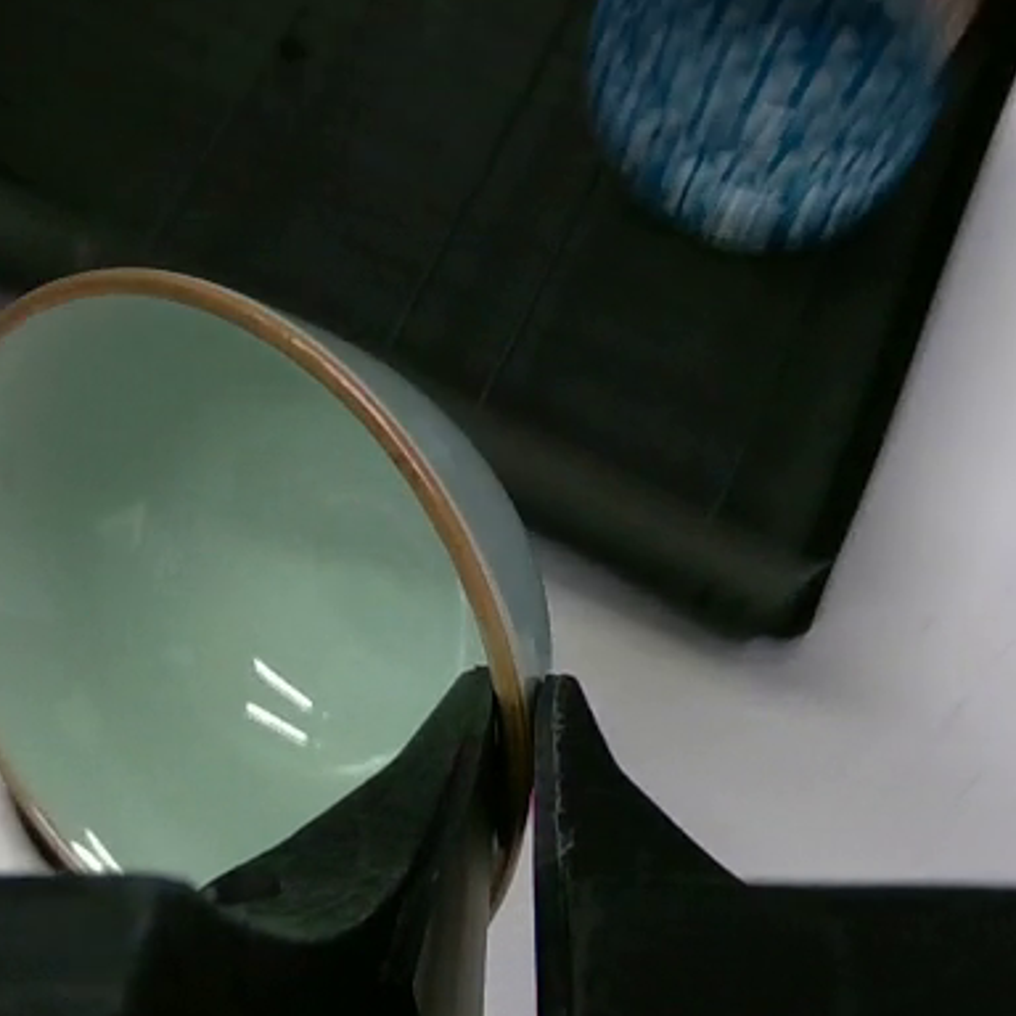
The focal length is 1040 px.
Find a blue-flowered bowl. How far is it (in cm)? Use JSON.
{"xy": [760, 70], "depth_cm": 35.5}
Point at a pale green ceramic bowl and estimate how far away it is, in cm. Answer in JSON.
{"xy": [220, 554], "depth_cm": 19.2}
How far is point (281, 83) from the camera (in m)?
0.413
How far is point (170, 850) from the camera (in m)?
0.191
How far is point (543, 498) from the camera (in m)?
0.348
